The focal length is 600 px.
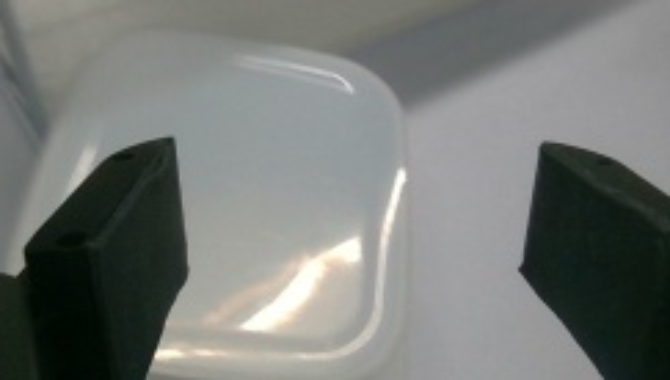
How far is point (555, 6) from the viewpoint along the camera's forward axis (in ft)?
1.240

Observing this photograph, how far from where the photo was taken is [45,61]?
0.849 feet

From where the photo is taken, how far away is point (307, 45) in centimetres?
29.3

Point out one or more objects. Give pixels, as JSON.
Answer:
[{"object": "container", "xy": [246, 213]}]

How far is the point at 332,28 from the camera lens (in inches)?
11.95

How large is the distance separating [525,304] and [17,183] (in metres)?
0.215

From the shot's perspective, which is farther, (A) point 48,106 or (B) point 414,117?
(B) point 414,117

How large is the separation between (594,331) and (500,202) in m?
0.196

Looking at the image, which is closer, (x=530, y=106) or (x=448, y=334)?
(x=448, y=334)

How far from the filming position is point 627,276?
0.276 ft

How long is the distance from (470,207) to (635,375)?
0.647ft

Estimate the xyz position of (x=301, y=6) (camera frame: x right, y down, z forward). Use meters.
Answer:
(-0.017, -0.094, 0.307)

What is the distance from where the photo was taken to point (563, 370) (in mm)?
243

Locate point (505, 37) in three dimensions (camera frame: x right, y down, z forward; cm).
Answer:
(9.9, -8.9, 35.1)

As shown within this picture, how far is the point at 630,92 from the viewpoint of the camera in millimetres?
349

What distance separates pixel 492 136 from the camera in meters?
0.306

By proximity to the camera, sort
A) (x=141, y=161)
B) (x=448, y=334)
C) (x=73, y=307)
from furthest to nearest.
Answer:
(x=448, y=334)
(x=141, y=161)
(x=73, y=307)
